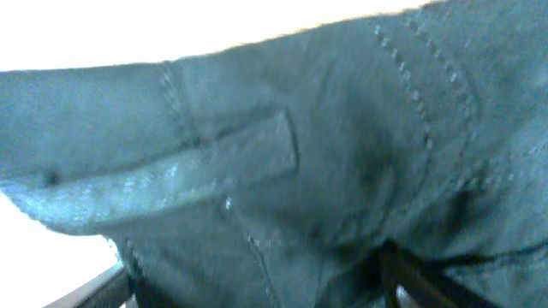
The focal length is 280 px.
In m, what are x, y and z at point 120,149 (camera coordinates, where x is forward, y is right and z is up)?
(0.100, -0.056, 0.002)

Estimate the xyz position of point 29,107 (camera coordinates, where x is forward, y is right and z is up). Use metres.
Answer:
(0.098, -0.088, 0.017)

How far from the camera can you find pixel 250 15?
4.35 inches

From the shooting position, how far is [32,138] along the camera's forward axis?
0.319ft

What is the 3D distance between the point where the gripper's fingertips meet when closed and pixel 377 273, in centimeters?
3.9

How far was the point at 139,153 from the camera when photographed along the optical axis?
0.330ft

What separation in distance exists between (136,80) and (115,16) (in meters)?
0.03

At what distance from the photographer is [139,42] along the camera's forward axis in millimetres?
105

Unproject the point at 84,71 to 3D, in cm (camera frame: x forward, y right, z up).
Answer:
(10.2, -7.1, 3.1)

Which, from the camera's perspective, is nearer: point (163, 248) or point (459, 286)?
point (459, 286)

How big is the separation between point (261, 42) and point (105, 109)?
64 mm

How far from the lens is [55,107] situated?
0.326 feet

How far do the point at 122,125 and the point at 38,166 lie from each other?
0.105 ft

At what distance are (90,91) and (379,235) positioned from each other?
0.12 metres

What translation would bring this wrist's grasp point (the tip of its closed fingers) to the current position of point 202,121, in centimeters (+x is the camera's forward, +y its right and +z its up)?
(0.8, -2.6, 4.6)

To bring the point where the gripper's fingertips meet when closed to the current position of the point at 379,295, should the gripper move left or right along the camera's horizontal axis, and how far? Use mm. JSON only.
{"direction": "right", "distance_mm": 39}

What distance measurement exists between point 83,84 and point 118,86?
1.3cm

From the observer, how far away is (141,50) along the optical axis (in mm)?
105

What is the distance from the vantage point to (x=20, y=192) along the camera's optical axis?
0.10 m

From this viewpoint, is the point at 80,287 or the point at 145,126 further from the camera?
the point at 145,126

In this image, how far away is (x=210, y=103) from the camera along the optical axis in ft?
0.34

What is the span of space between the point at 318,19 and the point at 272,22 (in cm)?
1.9

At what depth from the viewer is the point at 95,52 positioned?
103mm
